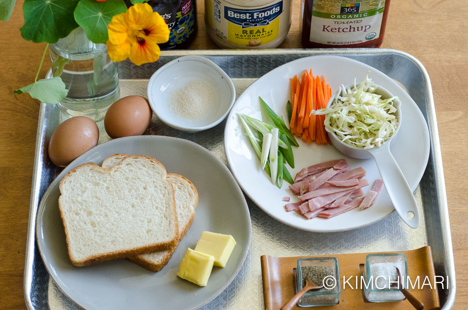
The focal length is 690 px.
1. How wide is the small white bowl near (180, 79) where the fingers would close on it in centimetres? Format: JSON
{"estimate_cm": 10.4}
2. Would a ruler show the slice of white bread near (117, 210) as wider than 4.9 centimeters? Format: JSON
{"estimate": true}
3. Set the gripper width for the large white plate near (315, 154): how wide is it in centimetres? Format: JSON
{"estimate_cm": 23.3}
4. How far does the glass vase near (85, 76) sit from the large white plate near (315, 154) in centimetres? Format: JSON
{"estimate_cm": 27.9}
